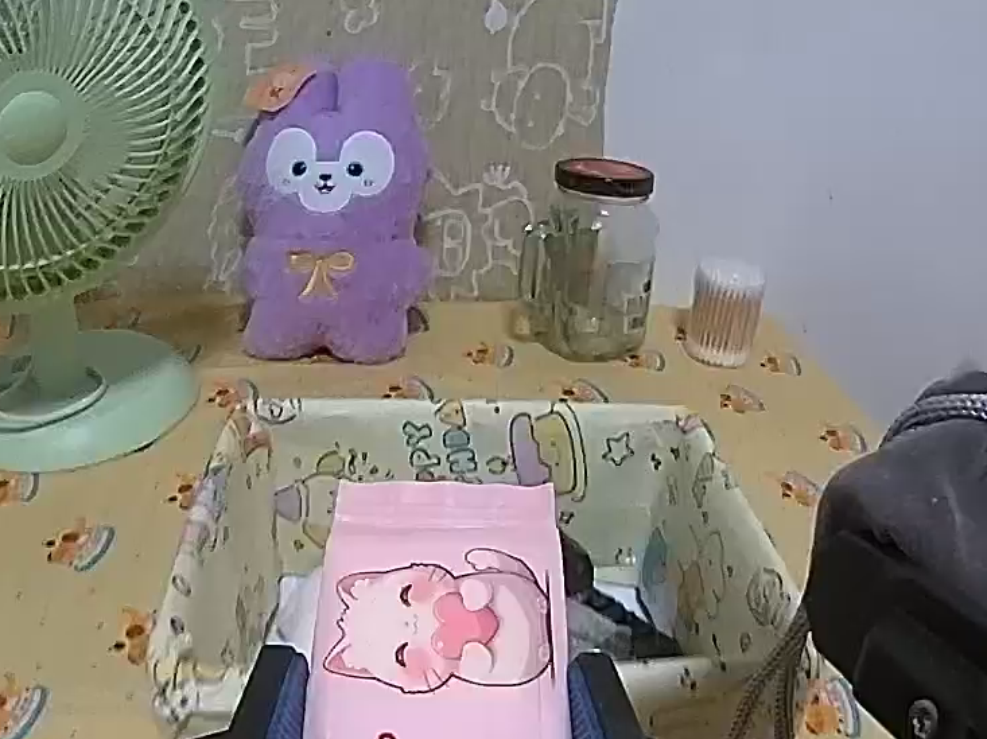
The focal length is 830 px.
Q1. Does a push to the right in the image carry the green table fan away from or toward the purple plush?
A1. Toward.

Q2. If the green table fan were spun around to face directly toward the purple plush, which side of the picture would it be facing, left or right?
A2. Right.

